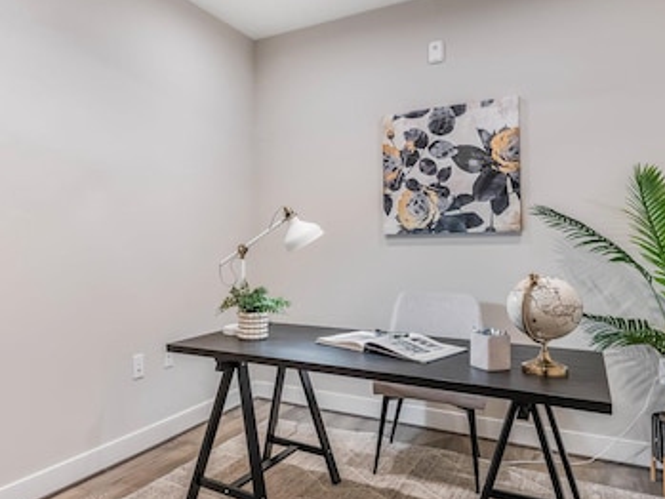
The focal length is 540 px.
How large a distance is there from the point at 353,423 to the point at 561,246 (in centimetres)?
160

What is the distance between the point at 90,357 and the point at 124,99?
1387mm

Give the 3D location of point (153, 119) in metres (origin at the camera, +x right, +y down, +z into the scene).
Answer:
(-1.05, -0.76, 2.99)

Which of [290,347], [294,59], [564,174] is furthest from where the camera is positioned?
[294,59]

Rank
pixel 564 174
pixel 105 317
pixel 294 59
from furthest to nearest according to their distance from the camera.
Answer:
1. pixel 294 59
2. pixel 564 174
3. pixel 105 317

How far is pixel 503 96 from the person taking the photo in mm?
3329

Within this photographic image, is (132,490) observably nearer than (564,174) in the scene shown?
Yes

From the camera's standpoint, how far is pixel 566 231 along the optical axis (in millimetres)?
3219

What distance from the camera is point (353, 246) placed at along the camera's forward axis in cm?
371

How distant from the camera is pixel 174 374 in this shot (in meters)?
3.13

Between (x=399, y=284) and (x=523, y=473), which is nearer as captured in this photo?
(x=523, y=473)

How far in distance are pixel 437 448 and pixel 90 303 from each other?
2.05 metres

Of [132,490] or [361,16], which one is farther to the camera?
[361,16]

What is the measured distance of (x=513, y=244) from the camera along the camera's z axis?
3.32m

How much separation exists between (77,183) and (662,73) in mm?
2984

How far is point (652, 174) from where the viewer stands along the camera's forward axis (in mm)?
2894

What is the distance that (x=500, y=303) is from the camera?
3.34m

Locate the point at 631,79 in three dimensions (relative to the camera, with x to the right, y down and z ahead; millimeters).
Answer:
(1486, -879, 3121)

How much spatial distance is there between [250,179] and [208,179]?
0.52 m

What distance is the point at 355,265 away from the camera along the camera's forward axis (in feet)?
12.1

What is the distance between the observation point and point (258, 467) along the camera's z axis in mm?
2093

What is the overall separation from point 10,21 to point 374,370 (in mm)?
2099

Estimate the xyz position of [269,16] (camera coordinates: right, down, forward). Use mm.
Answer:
(-447, -1574, 3602)
